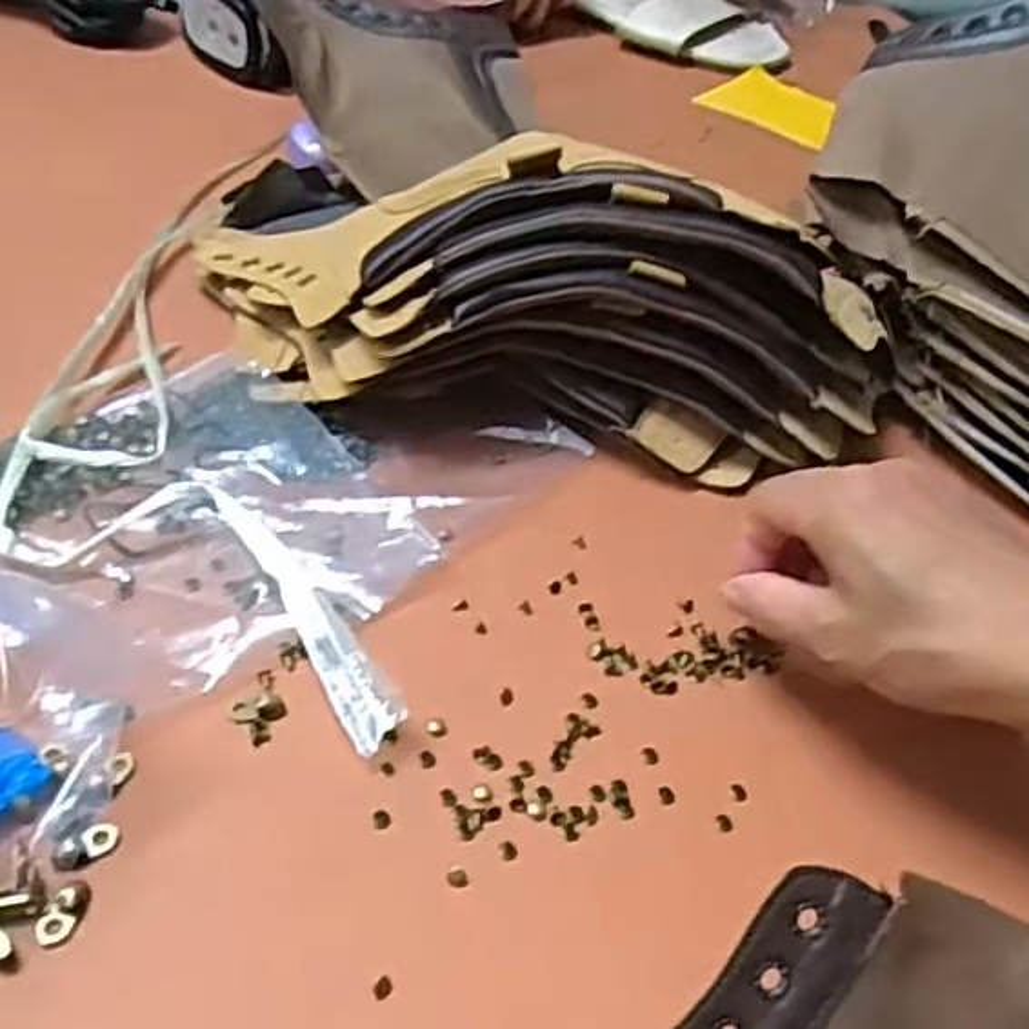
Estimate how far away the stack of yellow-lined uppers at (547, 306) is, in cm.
46.8
